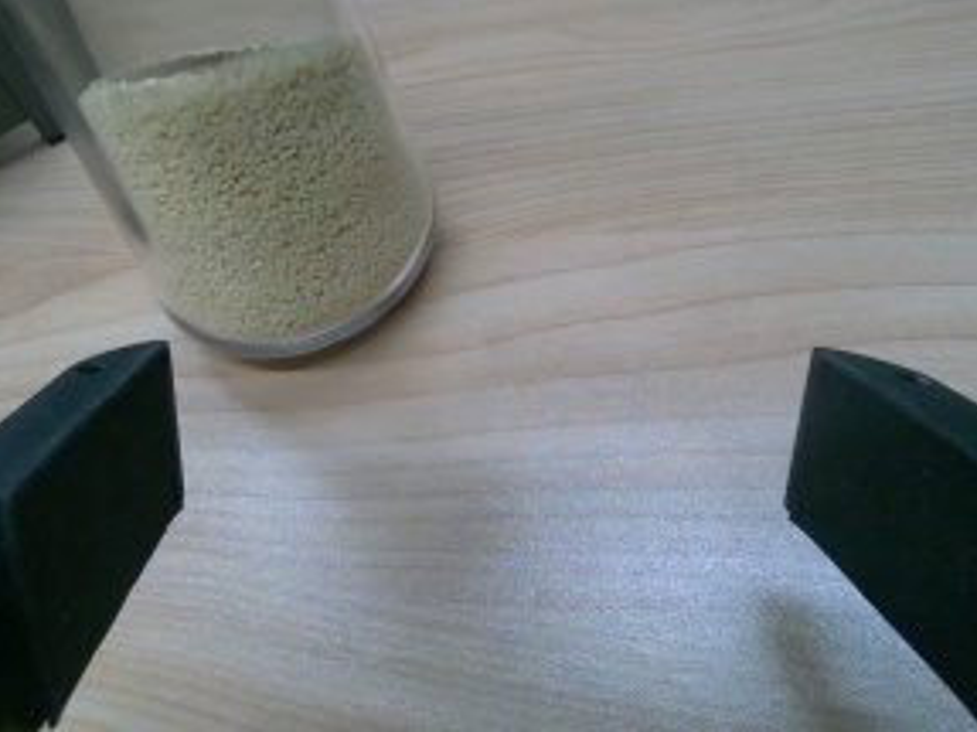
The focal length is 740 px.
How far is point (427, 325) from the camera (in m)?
0.168
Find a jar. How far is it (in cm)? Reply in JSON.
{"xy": [182, 15], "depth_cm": 11.8}
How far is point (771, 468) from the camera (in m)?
0.126
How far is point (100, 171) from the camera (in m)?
0.142
